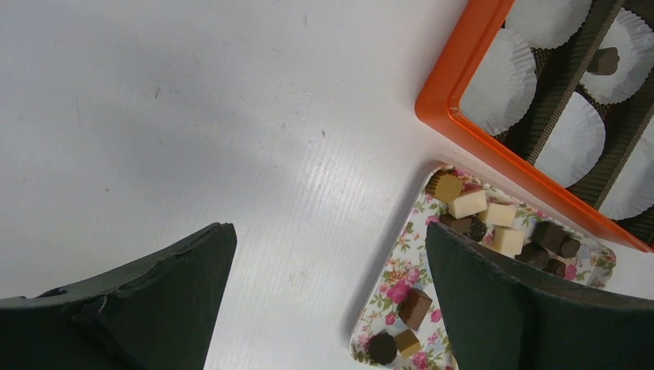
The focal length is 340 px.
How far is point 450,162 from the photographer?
332 millimetres

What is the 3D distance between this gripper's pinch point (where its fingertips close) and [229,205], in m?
0.157

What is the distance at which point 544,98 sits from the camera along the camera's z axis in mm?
309

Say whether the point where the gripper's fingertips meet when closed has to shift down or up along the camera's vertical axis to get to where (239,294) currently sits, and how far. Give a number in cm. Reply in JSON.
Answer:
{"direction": "down", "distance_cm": 7.7}

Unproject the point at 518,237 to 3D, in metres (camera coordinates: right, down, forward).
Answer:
(0.197, 0.052, 0.350)

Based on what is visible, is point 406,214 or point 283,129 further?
point 406,214

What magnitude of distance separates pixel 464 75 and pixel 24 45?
12.38 inches

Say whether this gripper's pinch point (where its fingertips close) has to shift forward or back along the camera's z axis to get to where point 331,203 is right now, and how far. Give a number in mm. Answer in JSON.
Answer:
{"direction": "forward", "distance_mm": 157}

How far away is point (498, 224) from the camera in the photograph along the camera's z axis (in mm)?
340

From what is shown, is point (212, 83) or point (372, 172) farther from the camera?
point (372, 172)

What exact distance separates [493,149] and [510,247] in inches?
4.96

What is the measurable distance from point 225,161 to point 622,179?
447mm

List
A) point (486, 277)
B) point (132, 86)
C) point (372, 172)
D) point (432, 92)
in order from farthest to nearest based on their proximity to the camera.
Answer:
point (372, 172), point (432, 92), point (132, 86), point (486, 277)

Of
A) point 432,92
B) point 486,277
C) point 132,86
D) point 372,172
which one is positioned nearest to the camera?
point 486,277

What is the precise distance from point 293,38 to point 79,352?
25.9 centimetres

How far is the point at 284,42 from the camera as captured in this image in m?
0.269

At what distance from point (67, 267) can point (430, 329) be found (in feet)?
1.123

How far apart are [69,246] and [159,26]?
0.180 meters

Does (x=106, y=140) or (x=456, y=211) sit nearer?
(x=106, y=140)

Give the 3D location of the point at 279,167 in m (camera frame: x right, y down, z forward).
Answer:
(-0.045, -0.018, 0.287)

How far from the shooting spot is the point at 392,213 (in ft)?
1.067

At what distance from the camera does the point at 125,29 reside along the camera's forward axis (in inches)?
9.38

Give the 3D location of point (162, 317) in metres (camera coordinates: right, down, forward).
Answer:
(-0.045, 0.035, 0.089)

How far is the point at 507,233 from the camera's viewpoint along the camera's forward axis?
0.344 meters

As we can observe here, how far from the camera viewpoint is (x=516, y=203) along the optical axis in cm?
34.2

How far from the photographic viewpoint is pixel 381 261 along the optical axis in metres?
0.332

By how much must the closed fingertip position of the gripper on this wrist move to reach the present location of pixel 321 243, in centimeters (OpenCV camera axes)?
(-0.7, 3.3, 16.2)
